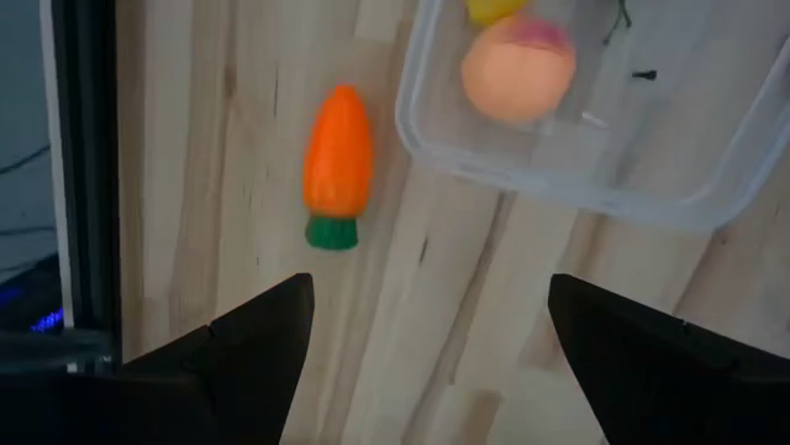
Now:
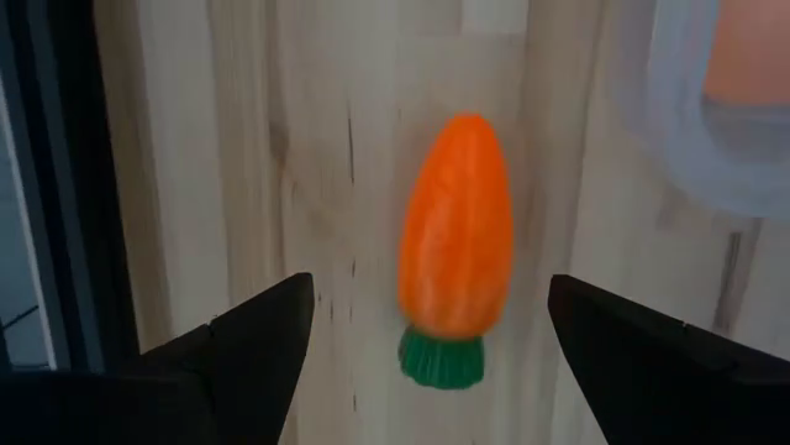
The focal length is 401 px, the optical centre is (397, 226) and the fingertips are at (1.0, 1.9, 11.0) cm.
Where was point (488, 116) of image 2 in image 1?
[363, 90]
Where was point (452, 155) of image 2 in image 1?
[334, 112]
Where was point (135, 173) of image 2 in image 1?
[133, 91]
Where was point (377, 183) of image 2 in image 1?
[289, 121]
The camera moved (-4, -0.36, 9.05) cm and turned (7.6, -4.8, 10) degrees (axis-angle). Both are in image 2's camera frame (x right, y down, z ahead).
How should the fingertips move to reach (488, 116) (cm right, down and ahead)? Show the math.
Same point in image 1: (363, 90)
Lens distortion: small
Without the rotation = (363, 90) rotated by (-7.6, 4.8, -10) degrees = (379, 152)
Shift in x = 379 − 488 = -109 px
Pixels from centre = 379 − 397 = -18 px
Depth = (focal length × move right − pixels from centre × move ahead) / shift = (401 × (-4) − (-18) × 9.05) / (-109) = (-1604 − (-162.9)) / (-109) = -1441.1 / (-109) = 13.2 cm
Right of the camera = (x − centre x) × depth / focal length = (488 − 397) × 13.2 / 401 = 3.0 cm
Down from the camera = (y − centre y) × depth / focal length = (116 − 226) × 13.2 / 401 = -3.6 cm
Offset = (right, down, depth) − fingertips = (3.0, -3.6, 13.2) − (1.0, 1.9, 11.0) = (2.0, -5.5, 2.2) cm
If I closed now, would that point be between the fingertips? no
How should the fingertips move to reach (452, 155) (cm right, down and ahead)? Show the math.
Same point in image 1: (334, 112)
Lens distortion: small
Without the rotation = (334, 112) rotated by (-7.6, 4.8, -10) degrees = (356, 178)
Shift in x = 356 − 452 = -96 px
Pixels from centre = 356 − 397 = -41 px
Depth = (focal length × move right − pixels from centre × move ahead) / shift = (401 × (-4) − (-41) × 9.05) / (-96) = (-1604 − (-371.05)) / (-96) = -1232.95 / (-96) = 12.8 cm
Right of the camera = (x − centre x) × depth / focal length = (452 − 397) × 12.8 / 401 = 1.8 cm
Down from the camera = (y − centre y) × depth / focal length = (155 − 226) × 12.8 / 401 = -2.3 cm
Offset = (right, down, depth) − fingertips = (1.8, -2.3, 12.8) − (1.0, 1.9, 11.0) = (0.8, -4.2, 1.8) cm
If I closed now, would that point be between the fingertips? no
